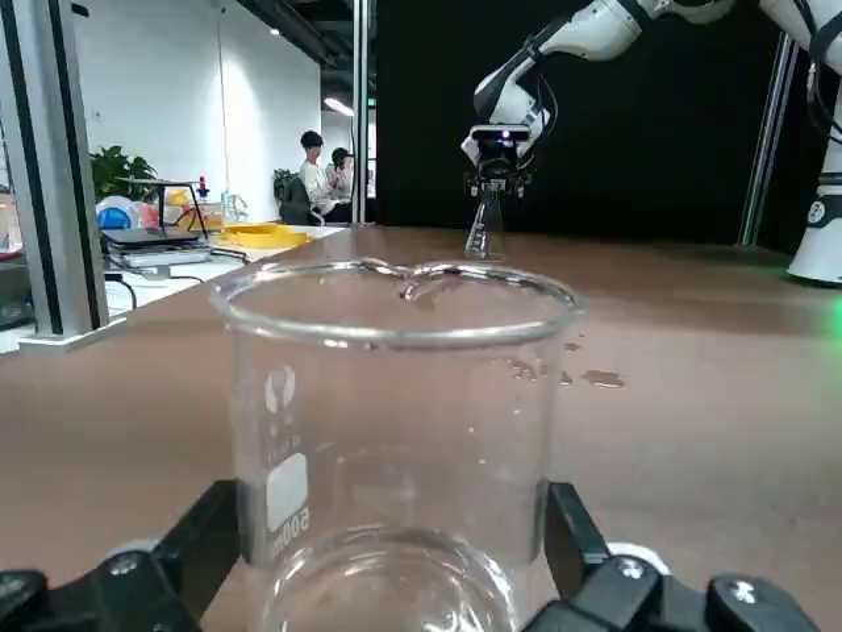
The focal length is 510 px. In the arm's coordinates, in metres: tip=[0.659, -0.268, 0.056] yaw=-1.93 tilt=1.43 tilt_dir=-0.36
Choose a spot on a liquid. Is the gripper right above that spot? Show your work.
Liquid: at (378, 578)
Where the gripper would land: (396, 510)
Error right in the picture: about -0.005 m
Error up in the picture: about -0.004 m
Picture right, in the arm's axes = (cos(yaw), sin(yaw)) = (cos(-1.93), sin(-1.93)) = (-0.352, -0.936)
Picture up, in the arm's axes = (-sin(yaw), cos(yaw)) = (0.936, -0.352)
Move = error right * picture right + error up * picture up = -0.005 * (-0.352, -0.936) + (-0.004) * (0.936, -0.352) = (-0.002, 0.006) m
Goal = tip + move = (0.659, -0.268) + (-0.002, 0.006) = (0.657, -0.262) m
Length of the move = sqrt((-0.002)^2 + 0.006^2) = 0.006 m
Lined up (within 0.02 m)? 0.006 < 0.02, so yes
